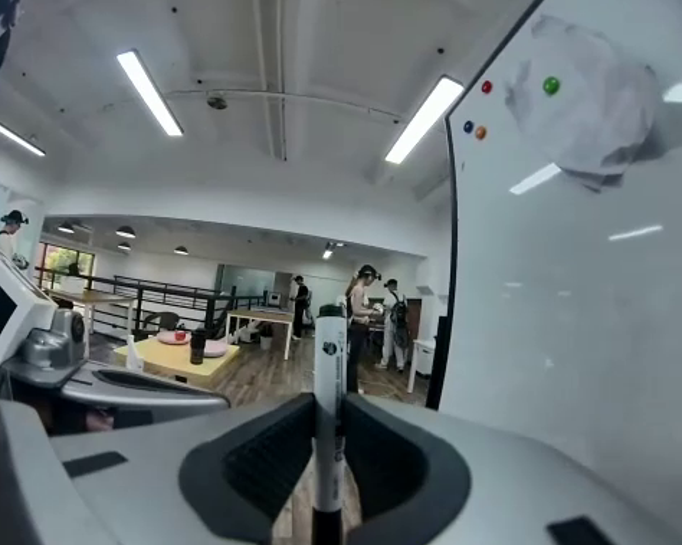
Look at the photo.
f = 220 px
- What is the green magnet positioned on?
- The green magnet is on the whiteboard, over a crumpled white sheet.
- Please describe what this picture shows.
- A gripper holds a marker upright beside a whiteboard in a bright room where several people stand near tables in the background.
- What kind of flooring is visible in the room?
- The floor appears to be made of wooden planks.
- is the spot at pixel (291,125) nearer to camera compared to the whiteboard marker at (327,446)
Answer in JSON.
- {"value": false}
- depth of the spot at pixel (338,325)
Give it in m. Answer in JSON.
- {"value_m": 0.12}
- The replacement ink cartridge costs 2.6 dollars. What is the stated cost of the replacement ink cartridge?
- The replacement ink cartridge costs 2.6 dollars.
